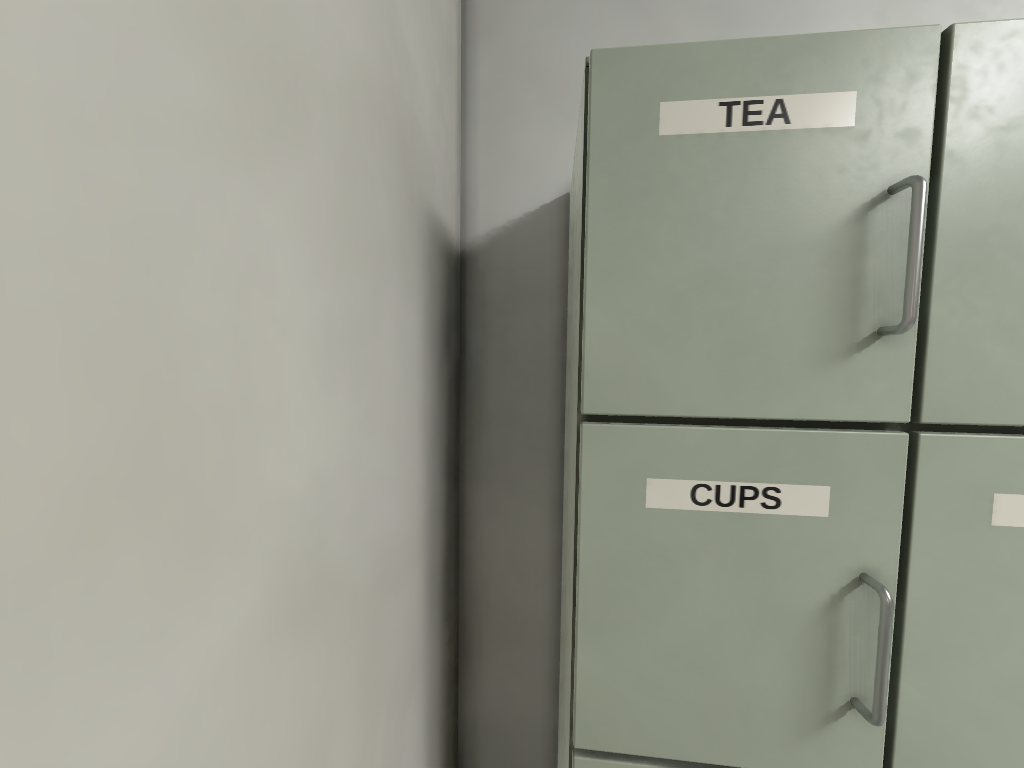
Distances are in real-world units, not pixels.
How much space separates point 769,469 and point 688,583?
6.37 inches

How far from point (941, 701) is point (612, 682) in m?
0.360

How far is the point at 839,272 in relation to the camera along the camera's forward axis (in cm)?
40.1

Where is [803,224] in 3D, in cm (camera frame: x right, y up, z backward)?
(31.4, 17.2, -40.2)

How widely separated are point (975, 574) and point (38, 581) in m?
0.747

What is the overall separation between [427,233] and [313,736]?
604 mm

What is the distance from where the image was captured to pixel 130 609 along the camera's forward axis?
7.00 inches

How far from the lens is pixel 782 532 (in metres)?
0.423

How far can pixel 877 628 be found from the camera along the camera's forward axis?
419mm

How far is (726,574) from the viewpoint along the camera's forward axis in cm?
43.3

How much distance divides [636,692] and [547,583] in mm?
383

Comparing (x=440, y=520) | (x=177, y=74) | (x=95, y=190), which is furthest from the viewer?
(x=440, y=520)

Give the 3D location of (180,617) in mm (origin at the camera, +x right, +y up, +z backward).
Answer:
(-180, -127, -202)

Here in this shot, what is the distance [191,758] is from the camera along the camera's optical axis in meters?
0.210

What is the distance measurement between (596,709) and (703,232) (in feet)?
1.903

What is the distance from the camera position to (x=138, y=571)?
18.1cm

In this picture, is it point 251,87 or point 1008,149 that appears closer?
point 251,87

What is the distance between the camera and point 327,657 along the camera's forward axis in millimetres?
339

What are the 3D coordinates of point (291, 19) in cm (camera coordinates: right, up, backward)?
(-16.4, 27.2, -27.8)

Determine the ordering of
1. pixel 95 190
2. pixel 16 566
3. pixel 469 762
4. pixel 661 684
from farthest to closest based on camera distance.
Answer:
pixel 469 762 > pixel 661 684 > pixel 95 190 > pixel 16 566

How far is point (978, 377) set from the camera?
0.393 meters

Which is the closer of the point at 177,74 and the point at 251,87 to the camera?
the point at 177,74

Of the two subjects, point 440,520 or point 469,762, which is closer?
point 440,520
